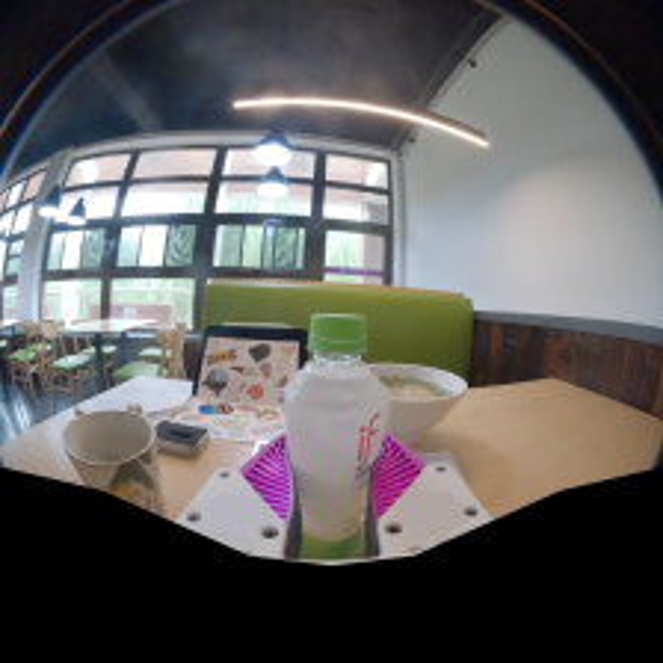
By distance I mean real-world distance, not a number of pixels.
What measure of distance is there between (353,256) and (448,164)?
164.5cm

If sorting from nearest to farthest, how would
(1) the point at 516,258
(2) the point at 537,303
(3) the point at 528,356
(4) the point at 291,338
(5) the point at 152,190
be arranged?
(4) the point at 291,338
(3) the point at 528,356
(2) the point at 537,303
(1) the point at 516,258
(5) the point at 152,190

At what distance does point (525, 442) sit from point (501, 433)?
0.053 metres

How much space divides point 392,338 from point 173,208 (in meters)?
2.991

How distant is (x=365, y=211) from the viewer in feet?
10.124

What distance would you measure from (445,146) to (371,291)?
1.823 m

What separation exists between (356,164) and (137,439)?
3692 mm

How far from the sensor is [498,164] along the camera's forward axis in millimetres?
1128

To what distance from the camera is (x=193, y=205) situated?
2.541 meters

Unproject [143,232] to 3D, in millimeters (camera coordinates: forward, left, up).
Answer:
(2359, 2309, 1203)

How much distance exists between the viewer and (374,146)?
2663 millimetres

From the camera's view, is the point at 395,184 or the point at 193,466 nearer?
the point at 193,466

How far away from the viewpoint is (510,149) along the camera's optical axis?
96.4cm

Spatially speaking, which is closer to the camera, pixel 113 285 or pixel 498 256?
pixel 498 256

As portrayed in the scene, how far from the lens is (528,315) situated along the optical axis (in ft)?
2.570

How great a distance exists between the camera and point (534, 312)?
104.6 cm

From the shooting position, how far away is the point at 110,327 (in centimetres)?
154.6

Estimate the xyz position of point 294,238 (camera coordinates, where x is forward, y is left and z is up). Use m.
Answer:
(2.913, 0.442, 1.090)

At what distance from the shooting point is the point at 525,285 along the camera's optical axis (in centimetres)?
111.0

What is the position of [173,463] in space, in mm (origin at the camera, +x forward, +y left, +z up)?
(244, 197, -165)

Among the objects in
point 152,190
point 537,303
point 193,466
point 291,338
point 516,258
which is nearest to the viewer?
point 193,466

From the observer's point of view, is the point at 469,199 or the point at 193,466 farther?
the point at 469,199

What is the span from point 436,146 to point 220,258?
2644 millimetres
